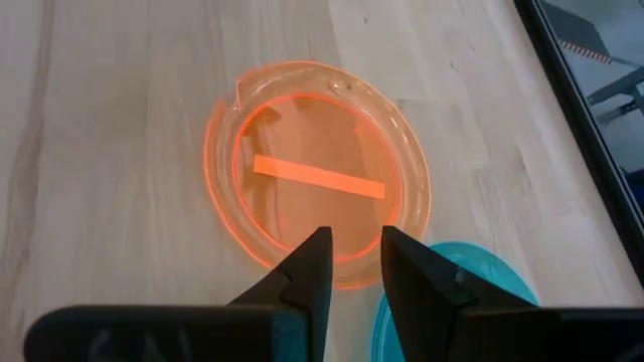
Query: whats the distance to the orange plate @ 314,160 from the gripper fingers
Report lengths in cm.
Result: 12.3 centimeters in a straight line.
